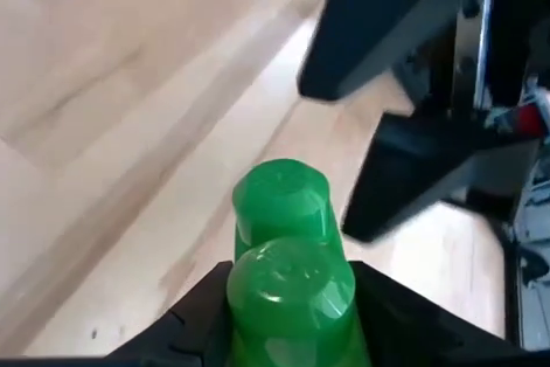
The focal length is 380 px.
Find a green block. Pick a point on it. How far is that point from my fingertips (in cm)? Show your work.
Where the fingertips would meet: at (291, 277), depth ≈ 10.9 cm
Green block: at (285, 281), depth ≈ 7.7 cm
Ahead = object depth - fingertip depth = 7.7 - 10.9 = -3.2 cm
Right of the fingertips ≈ -0.4 cm
Down from the fingertips ≈ -0.5 cm
Straight-line distance = √(ahead² + right² + down²) = √((-3.2)² + (-0.4)² + (-0.5)²) = 3.3 cm
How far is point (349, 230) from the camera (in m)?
0.13
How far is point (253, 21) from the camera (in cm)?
35.7
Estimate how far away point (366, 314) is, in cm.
8.6
